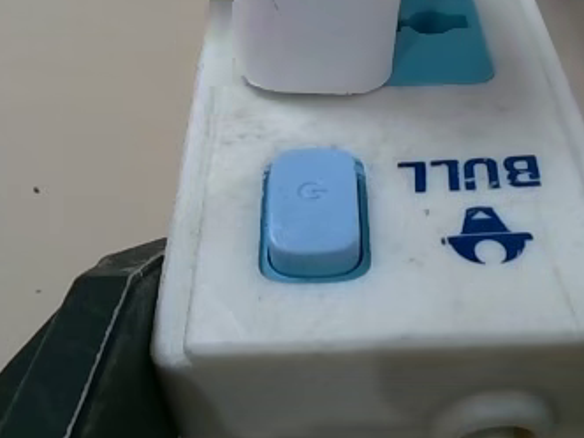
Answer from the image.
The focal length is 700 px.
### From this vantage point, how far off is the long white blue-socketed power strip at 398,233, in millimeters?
82

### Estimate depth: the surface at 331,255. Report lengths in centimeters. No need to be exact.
8

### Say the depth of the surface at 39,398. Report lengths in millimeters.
64

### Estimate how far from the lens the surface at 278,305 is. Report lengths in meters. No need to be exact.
0.08

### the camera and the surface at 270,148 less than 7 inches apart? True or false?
true

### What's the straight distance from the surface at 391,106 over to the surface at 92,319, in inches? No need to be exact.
2

